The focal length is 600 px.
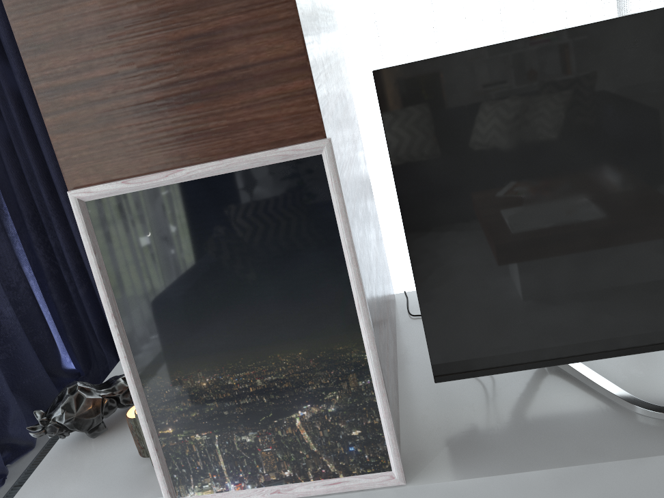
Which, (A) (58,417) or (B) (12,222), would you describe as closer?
(A) (58,417)

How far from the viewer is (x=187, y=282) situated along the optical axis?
3.79ft

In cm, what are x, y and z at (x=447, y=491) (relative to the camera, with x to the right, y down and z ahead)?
(23, 47, 123)

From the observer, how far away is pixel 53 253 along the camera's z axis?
9.25 ft

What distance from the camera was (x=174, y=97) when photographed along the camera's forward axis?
104cm

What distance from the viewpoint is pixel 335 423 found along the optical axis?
122cm

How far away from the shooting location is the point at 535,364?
52.7 inches

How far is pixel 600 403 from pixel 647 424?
0.10 m

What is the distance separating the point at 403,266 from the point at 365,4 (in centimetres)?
114

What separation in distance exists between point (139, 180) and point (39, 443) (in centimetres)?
202

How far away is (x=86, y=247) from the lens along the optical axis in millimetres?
1139

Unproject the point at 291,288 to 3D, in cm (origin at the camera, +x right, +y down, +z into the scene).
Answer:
(-8, 7, 114)

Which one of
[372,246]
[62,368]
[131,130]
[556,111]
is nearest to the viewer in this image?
[131,130]

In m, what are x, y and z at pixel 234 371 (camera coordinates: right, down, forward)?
(-0.19, 0.24, 1.20)

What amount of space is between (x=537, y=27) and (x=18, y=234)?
7.96 ft

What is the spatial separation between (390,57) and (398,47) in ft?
0.17

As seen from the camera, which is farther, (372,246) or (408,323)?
(408,323)

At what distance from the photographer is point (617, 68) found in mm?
1104

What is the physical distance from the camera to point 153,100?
105 centimetres

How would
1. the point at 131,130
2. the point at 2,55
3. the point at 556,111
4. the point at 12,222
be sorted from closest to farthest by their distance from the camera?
the point at 131,130 → the point at 556,111 → the point at 2,55 → the point at 12,222

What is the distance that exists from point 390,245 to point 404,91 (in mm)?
1610

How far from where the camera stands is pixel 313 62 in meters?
1.05

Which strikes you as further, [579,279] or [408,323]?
[408,323]
